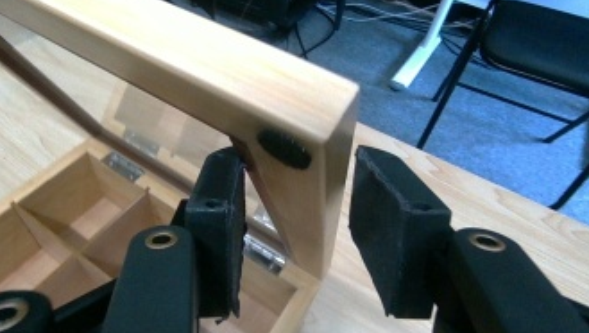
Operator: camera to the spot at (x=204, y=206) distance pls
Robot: The camera sees the spot at (x=204, y=206) at a depth of 7 cm.
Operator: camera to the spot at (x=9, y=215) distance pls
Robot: The camera sees the spot at (x=9, y=215) at a depth of 27 cm.
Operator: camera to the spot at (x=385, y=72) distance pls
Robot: The camera sees the spot at (x=385, y=72) at a depth of 163 cm.
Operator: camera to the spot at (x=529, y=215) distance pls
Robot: The camera sees the spot at (x=529, y=215) at a depth of 43 cm.
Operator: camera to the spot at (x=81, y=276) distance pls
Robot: The camera sees the spot at (x=81, y=276) at a depth of 26 cm.
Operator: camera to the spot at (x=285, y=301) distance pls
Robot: The camera sees the spot at (x=285, y=301) at a depth of 29 cm.
